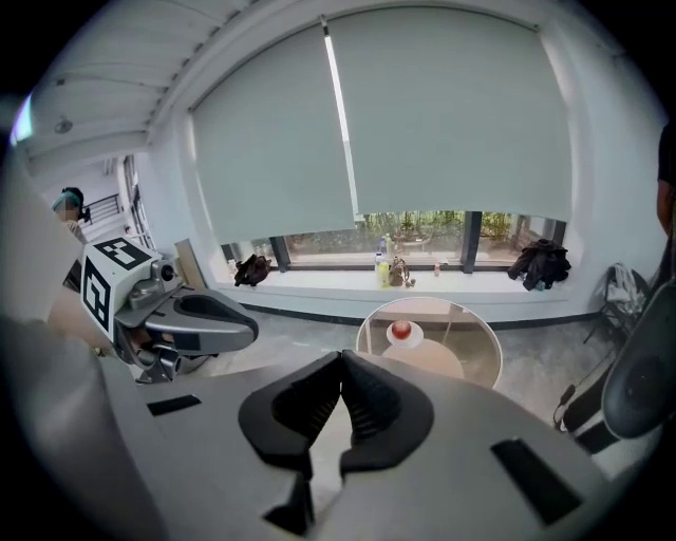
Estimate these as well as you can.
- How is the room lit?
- Fairly bright, soft light
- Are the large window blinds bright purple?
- No, the large window blinds are a pale grey-green.
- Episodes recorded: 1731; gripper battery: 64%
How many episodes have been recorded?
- 1731 episodes have been recorded.
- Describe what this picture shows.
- A fisheye view over a gripper's dark jaws shows a room with a round table holding a red fruit, a window with its blinds mostly lowered, and another gripper device with black-and-white markers on the left.
- What is the depth value of the apple at pixel (401, 330)? Roughly is fine. Say it as you would aloud.
- Sixty-two centimetres.
